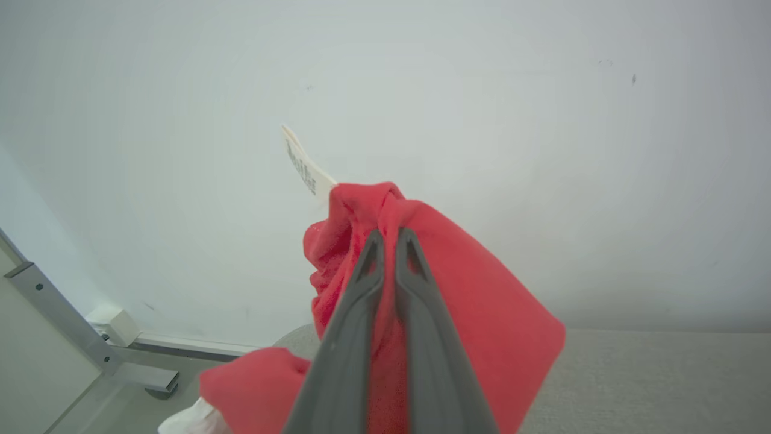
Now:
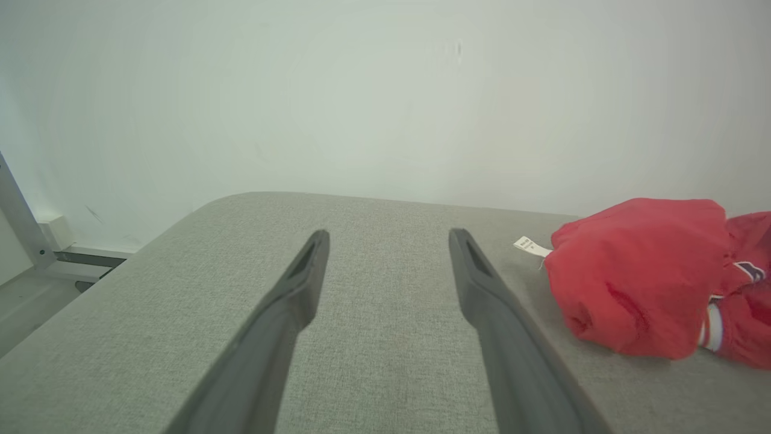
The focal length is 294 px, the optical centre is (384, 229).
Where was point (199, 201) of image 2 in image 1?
[260, 299]
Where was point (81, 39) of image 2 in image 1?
[97, 130]
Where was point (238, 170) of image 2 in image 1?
[303, 268]
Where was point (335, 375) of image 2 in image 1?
out of view
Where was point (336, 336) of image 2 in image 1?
out of view
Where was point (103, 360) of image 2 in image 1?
out of view
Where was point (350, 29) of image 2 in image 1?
[451, 74]
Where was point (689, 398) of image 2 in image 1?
out of view
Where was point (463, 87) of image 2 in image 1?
[644, 142]
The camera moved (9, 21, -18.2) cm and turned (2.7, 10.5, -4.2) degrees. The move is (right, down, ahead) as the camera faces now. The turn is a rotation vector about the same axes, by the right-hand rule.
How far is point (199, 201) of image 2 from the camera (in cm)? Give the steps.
Same point in image 1: (260, 299)
Lens distortion: small
Without the rotation = (260, 299) rotated by (-2.7, -10.5, 4.2) degrees = (182, 310)
Parallax in y = 310 − 201 = 109 px
Pixels from centre = 310 − 229 = 81 px
Depth = (focal length × move down − pixels from centre × move ahead) ÷ parallax = (294 × 21 − 81 × (-18.2)) ÷ 109 = (6174 − (-1474.2)) ÷ 109 = 7648.2 ÷ 109 = 70.2 cm
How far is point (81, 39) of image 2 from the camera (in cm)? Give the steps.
Same point in image 1: (97, 130)
Lens distortion: too large to triangulate
Estimated depth ≈ 55.2 cm
